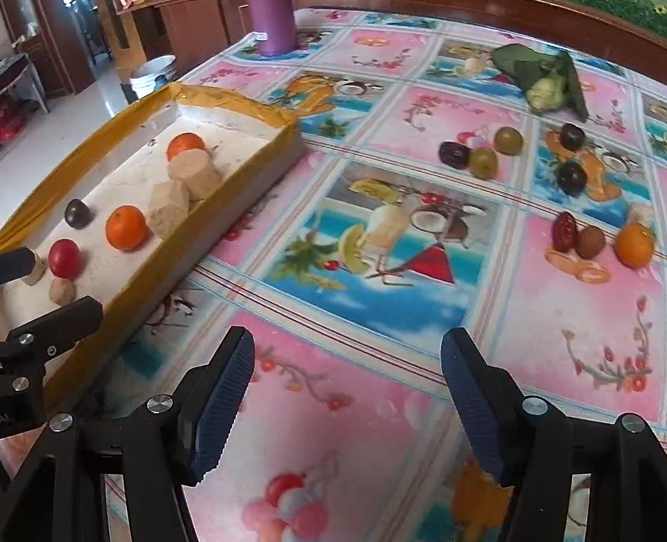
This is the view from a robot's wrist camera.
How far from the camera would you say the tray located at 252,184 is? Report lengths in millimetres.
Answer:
246
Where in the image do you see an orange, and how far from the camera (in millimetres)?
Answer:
634,245, 181 millimetres
